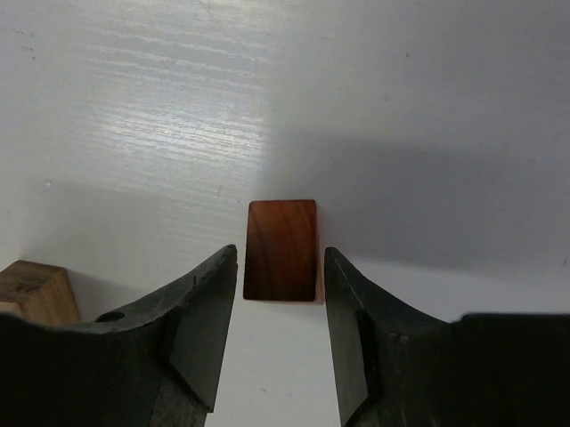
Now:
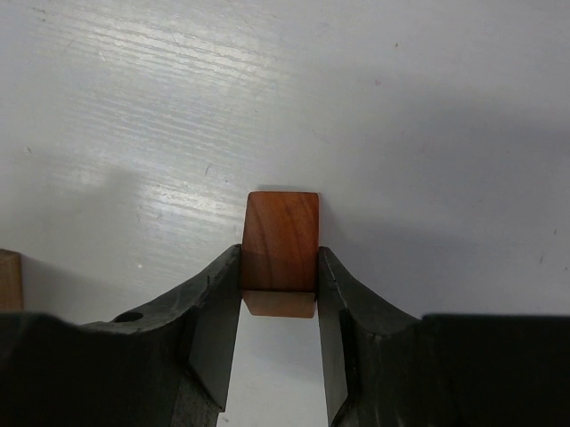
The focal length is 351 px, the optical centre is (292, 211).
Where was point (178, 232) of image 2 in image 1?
[201, 245]
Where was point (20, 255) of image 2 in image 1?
[65, 270]
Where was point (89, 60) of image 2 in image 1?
[87, 94]
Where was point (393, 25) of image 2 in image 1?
[399, 30]
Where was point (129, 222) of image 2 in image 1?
[155, 239]
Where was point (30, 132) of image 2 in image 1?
[48, 166]
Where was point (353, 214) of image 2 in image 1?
[365, 222]
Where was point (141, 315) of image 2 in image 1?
on the gripper
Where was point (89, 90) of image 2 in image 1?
[93, 123]
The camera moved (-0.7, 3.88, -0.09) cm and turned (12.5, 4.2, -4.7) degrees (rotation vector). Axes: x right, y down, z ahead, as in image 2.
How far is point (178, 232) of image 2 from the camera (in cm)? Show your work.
Same point in image 1: (201, 245)
Lens distortion: small
With the camera's turn undone = (201, 245) rotated by (-12.5, -4.2, 4.7) degrees = (162, 318)
Shift in y = 318 - 232 = 86 px
Pixels from centre = 318 - 211 = 107 px
Depth = (focal length * move down - pixels from centre * move ahead) / shift = (351 * 3.88 - 107 * (-0.09)) / 86 = (1361.88 - (-9.63)) / 86 = 1371.51 / 86 = 15.9 cm
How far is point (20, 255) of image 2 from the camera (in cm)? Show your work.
Same point in image 1: (65, 270)
Lens distortion: small
With the camera's turn undone = (65, 270) rotated by (-12.5, -4.2, 4.7) degrees = (3, 336)
Shift in y = 336 - 255 = 81 px
Pixels from centre = 336 - 211 = 125 px
Depth = (focal length * move down - pixels from centre * move ahead) / shift = (351 * 3.88 - 125 * (-0.09)) / 81 = (1361.88 - (-11.25)) / 81 = 1373.13 / 81 = 17.0 cm
